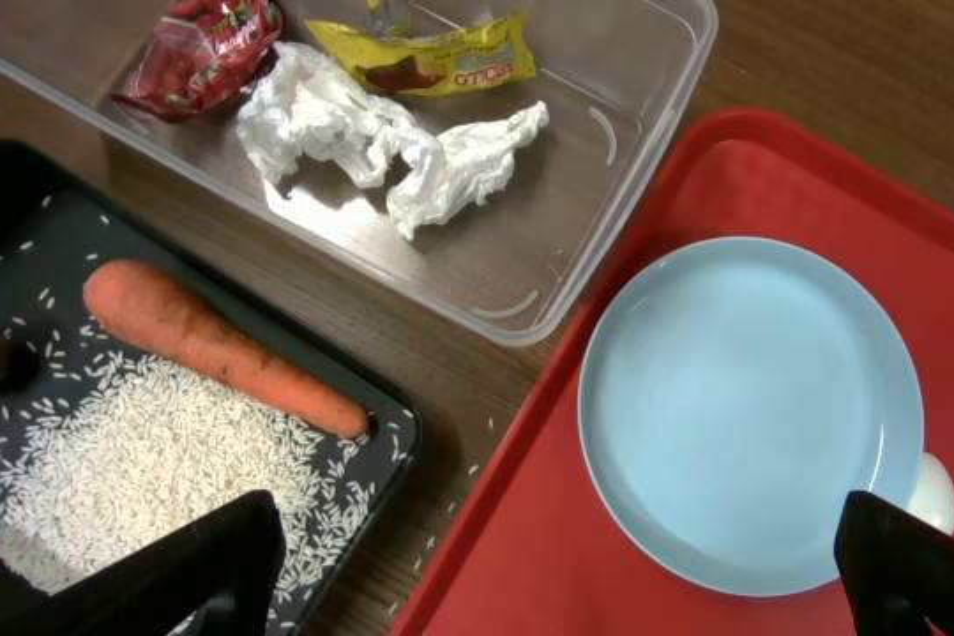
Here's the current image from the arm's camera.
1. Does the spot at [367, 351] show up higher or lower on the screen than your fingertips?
Higher.
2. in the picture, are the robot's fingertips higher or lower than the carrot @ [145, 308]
Lower.
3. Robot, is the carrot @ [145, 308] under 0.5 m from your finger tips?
Yes.
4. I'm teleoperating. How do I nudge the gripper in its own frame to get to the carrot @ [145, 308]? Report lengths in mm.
Left 202 mm; down 43 mm; forward 178 mm.
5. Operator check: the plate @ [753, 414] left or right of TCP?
Right.
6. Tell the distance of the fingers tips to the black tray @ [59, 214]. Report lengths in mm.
366 mm.
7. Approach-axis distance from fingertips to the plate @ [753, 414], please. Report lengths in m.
0.191 m.
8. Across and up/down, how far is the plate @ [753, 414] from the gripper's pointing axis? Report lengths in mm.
Right 105 mm; down 114 mm.
